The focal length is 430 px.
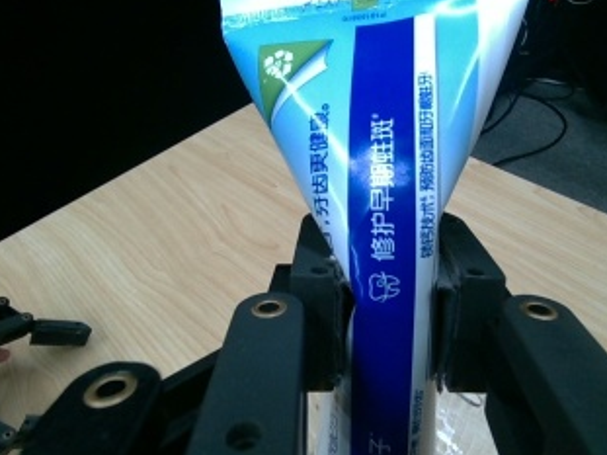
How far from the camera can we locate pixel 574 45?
139.8 cm

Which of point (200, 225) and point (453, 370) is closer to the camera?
point (453, 370)

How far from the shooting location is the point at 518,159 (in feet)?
4.511

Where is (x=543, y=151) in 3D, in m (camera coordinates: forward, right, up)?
(1.380, 0.823, 0.262)

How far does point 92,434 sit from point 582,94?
1.969 meters

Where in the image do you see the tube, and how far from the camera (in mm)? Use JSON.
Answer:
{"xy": [375, 190], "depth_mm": 77}

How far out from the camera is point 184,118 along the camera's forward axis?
751 millimetres

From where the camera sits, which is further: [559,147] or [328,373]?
[559,147]

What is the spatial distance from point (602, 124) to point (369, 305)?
1768 millimetres

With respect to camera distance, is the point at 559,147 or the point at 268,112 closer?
the point at 268,112

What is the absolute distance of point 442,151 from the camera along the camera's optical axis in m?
0.076

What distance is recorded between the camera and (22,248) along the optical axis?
0.479m

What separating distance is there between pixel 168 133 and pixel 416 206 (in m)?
0.735

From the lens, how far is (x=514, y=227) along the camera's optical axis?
388mm

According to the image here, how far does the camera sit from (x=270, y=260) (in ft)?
1.345

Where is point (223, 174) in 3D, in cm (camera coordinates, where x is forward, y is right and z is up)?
(51.5, -9.3, 6.2)

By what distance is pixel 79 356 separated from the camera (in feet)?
1.225

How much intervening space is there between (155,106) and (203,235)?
36.5 centimetres
